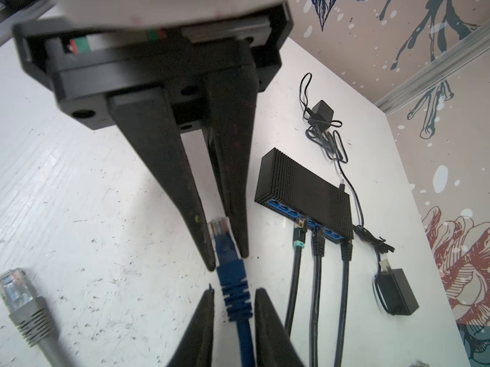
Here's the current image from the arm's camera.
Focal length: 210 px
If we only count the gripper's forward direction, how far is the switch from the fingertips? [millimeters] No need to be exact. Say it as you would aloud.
One hundred sixty-two millimetres
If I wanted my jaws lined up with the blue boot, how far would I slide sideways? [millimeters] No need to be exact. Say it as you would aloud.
Two millimetres to the right
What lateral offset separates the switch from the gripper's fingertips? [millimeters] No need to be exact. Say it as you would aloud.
Ninety millimetres to the right
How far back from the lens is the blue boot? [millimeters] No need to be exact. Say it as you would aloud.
Ninety millimetres
